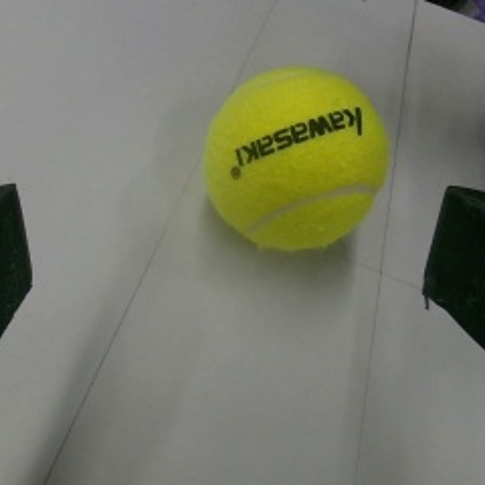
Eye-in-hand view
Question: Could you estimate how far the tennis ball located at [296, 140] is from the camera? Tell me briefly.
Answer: 13.5 centimetres or so.

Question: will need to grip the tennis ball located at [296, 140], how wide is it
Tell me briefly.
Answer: roughly 6.2 centimetres

